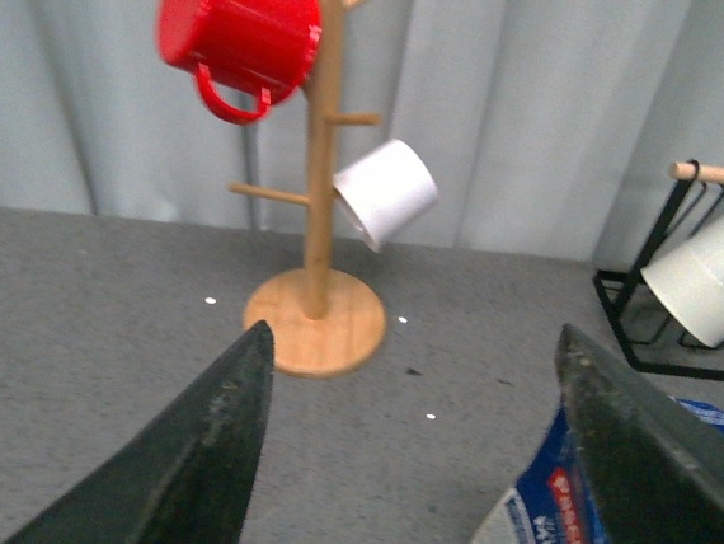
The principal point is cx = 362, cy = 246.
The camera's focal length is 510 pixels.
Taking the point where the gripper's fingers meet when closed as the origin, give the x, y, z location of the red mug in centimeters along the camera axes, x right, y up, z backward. (-7.4, 13.3, -16.2)
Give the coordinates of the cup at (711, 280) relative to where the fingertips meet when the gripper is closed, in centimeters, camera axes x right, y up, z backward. (26.2, -0.7, -29.0)
